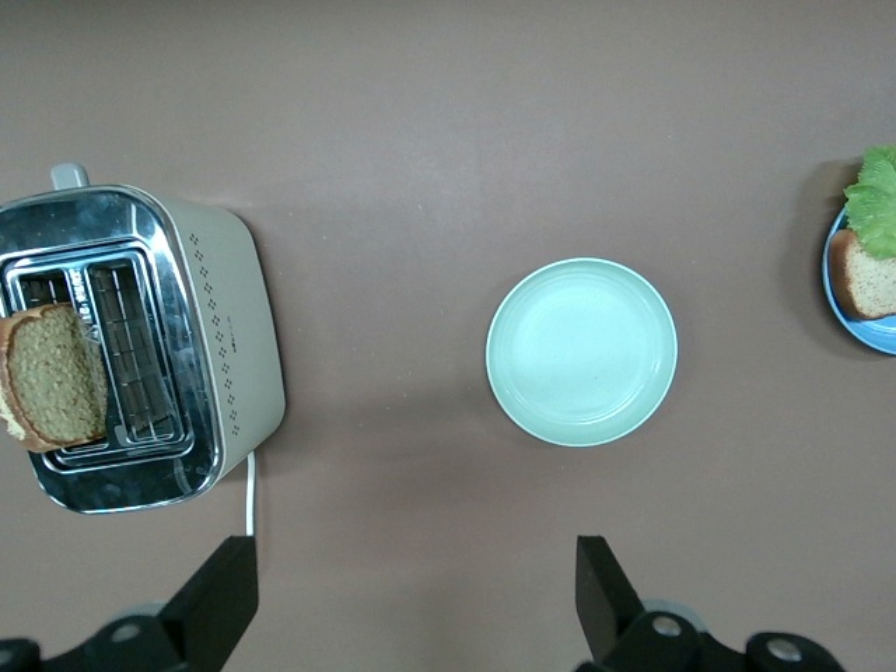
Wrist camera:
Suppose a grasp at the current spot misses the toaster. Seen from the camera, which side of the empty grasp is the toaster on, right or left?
left
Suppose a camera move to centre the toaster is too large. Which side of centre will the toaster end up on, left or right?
right
